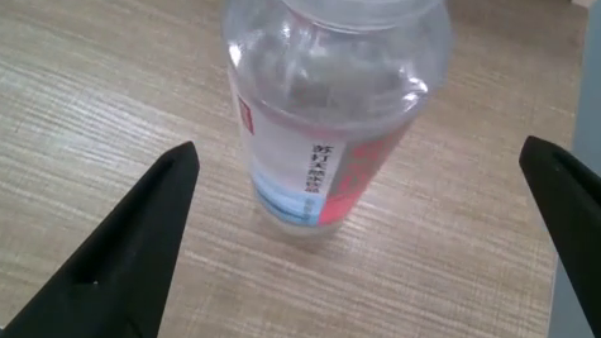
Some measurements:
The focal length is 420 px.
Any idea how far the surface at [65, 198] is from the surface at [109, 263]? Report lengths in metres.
~0.194 metres
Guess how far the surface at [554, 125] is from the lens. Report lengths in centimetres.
~28.1 centimetres
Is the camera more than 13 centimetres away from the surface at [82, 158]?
yes
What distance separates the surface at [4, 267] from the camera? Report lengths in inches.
~9.2 inches
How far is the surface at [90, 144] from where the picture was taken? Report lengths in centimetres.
~25.8 centimetres
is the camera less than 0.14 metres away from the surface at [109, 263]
yes
